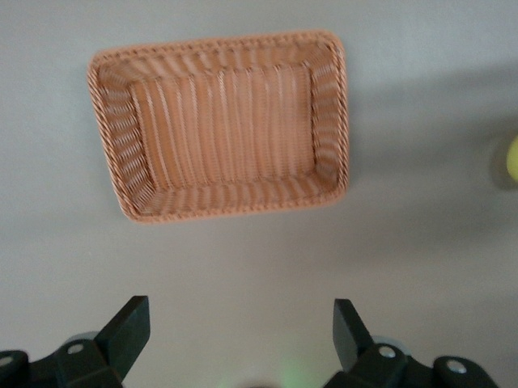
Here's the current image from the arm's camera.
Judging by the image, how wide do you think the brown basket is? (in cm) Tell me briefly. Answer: Close to 24.4 cm.
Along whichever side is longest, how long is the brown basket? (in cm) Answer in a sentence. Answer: It measures roughly 34.7 cm.
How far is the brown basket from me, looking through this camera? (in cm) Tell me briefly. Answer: Roughly 49.9 cm from the viewpoint.
